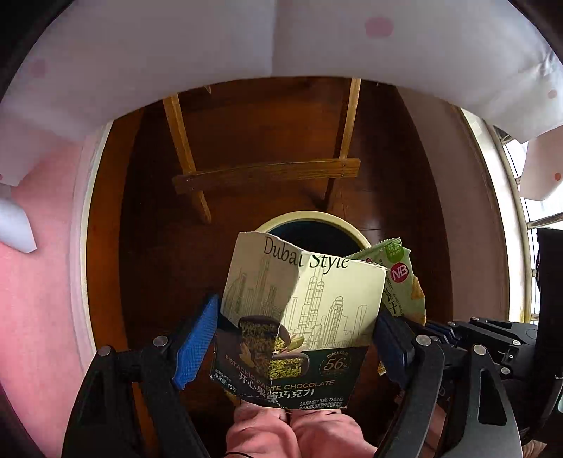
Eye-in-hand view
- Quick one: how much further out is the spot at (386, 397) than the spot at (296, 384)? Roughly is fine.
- 447 mm
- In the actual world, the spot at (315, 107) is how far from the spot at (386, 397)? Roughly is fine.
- 1040 mm
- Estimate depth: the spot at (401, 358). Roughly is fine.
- 61 mm
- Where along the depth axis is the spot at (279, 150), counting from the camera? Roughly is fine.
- 641 mm
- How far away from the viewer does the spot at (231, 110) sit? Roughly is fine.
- 651 mm
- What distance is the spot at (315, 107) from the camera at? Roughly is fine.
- 685 mm
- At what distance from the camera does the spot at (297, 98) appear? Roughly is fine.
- 686 mm
